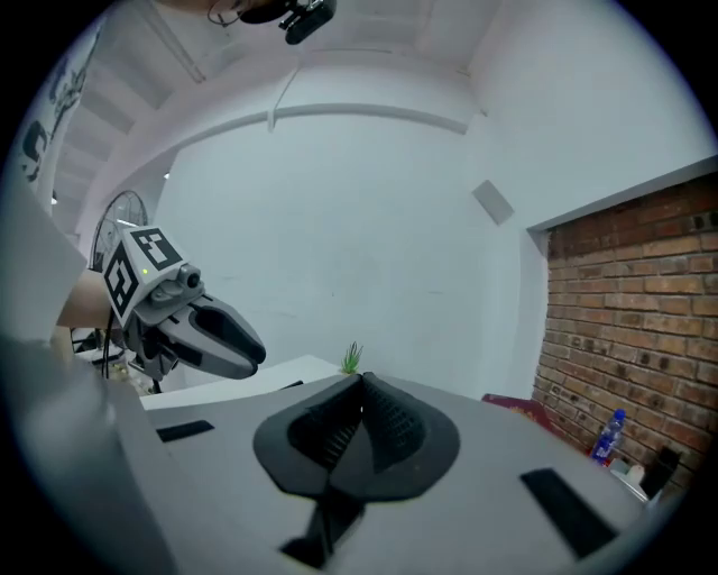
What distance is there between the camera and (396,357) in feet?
2.70

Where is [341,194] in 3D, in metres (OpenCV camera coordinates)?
(-0.102, -0.492, 0.839)

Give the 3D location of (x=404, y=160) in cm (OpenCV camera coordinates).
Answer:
(25.7, -74.3, 84.2)

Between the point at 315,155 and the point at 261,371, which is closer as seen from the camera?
the point at 261,371

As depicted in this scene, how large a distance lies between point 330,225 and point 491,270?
0.94m

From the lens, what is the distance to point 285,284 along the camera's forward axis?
0.83 m

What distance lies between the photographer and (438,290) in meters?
0.83

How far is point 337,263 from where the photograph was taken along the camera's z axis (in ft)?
2.74

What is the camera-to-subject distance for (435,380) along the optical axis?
819mm

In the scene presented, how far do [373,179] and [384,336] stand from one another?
2.766 feet

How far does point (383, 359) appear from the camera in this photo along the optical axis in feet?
2.70

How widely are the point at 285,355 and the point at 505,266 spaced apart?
129.2 centimetres

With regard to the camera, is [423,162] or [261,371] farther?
[423,162]

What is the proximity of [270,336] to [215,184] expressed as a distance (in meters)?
1.09

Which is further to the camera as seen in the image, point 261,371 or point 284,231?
point 284,231

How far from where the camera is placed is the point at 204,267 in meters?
0.84

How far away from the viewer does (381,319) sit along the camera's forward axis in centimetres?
82.8

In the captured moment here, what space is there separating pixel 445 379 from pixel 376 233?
2.890ft

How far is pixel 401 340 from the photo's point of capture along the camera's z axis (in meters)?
0.82

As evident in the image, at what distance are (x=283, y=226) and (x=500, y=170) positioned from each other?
1.30 metres

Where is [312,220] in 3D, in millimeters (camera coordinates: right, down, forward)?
(-253, -347, 838)
